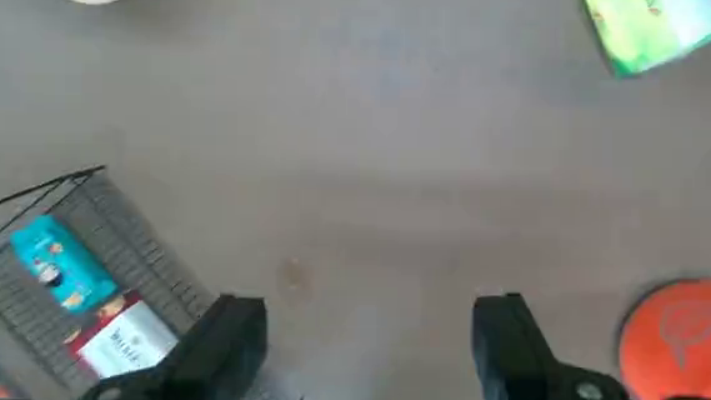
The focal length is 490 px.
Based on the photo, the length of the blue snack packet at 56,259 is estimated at 0.12 m.
